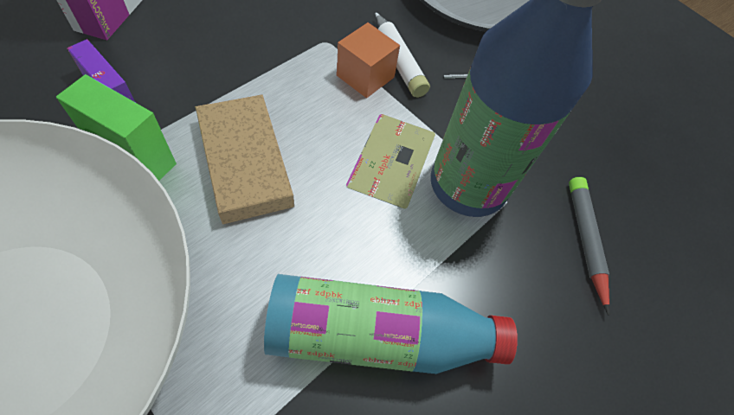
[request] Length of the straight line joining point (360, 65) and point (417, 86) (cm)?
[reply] 5.7 centimeters.
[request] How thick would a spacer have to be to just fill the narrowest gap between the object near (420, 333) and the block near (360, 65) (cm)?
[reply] 19.2 centimeters.
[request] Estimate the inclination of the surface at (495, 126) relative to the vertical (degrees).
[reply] 0°.
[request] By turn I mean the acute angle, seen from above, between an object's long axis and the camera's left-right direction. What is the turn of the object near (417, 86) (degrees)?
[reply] 68°.
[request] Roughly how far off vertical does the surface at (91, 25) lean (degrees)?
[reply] 0°.
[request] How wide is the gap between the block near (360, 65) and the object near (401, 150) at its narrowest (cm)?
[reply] 2.2 centimeters.
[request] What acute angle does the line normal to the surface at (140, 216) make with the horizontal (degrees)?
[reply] 47°.
